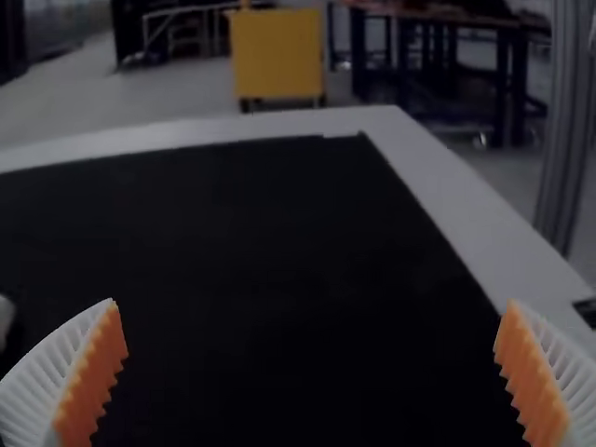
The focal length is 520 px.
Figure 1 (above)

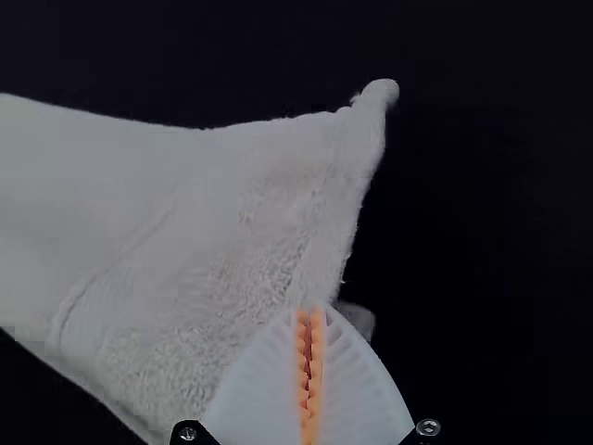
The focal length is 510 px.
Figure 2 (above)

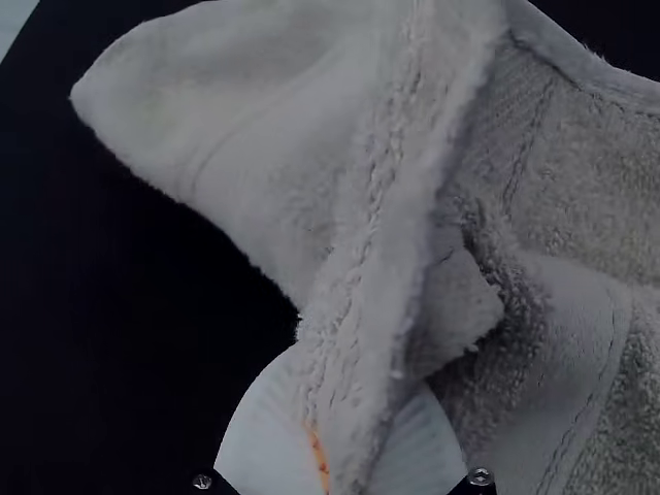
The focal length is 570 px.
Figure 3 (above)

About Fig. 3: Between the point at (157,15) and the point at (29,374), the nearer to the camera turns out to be the point at (29,374).
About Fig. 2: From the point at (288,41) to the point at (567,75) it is 14 cm.
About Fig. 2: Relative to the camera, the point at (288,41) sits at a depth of 24 cm.
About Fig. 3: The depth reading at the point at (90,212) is 28 cm.
